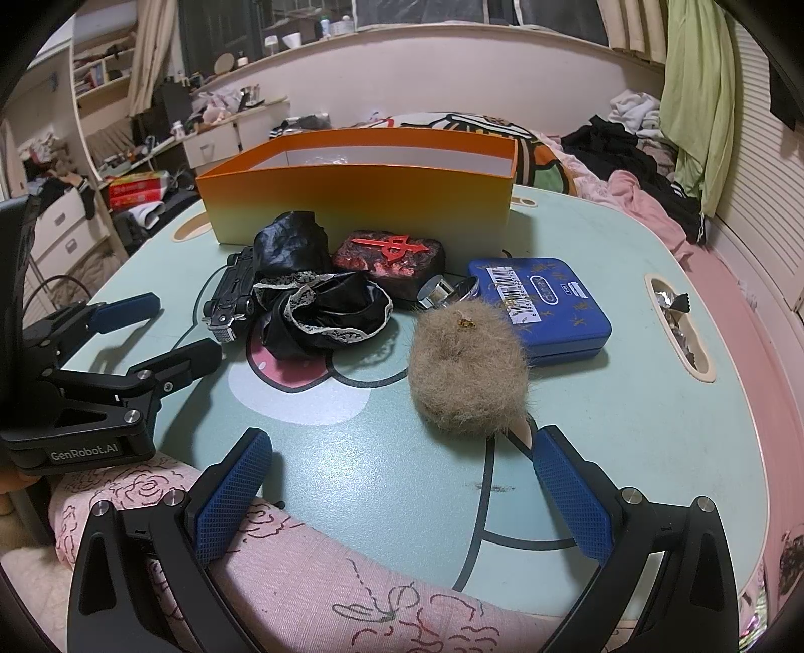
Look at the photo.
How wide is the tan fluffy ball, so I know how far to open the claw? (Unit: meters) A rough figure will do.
0.04 metres
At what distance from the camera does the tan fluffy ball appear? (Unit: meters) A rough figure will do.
0.10 metres
